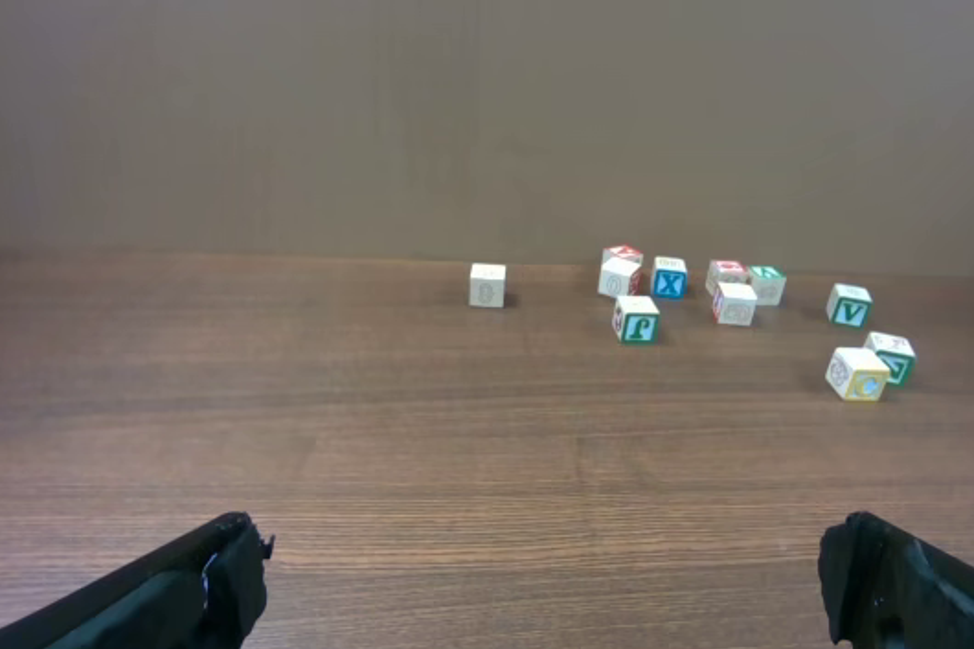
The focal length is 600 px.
<question>Looking at the cat cube located at [634, 313], how wide is it, in mm?</question>
<answer>about 38 mm</answer>
<question>the depth at the pale cube located at [487, 274], in mm?</question>
<answer>about 526 mm</answer>
<question>How far does the camera sit from the cat cube located at [634, 313], in mm?</question>
<answer>about 491 mm</answer>
